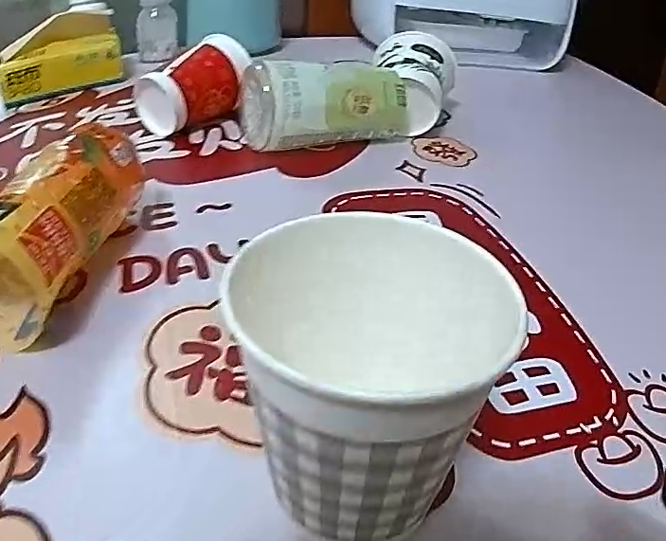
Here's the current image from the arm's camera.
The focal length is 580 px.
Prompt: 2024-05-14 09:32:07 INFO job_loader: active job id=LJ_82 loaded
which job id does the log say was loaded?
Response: The log says job id LJ_82 was loaded.

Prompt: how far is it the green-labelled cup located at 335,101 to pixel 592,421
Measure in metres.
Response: About 0.266 m.

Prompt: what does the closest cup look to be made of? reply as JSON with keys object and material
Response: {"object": "closest cup", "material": "paper"}

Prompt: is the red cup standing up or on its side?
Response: The red cup is lying on its side.

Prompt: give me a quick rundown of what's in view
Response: Several cups sit on a table with a printed pale cover, with a checked one closest to the camera and others lying behind it. An orange and yellow package is on the left, and a yellow box is at the back left. Part of a white appliance shows at the back right.

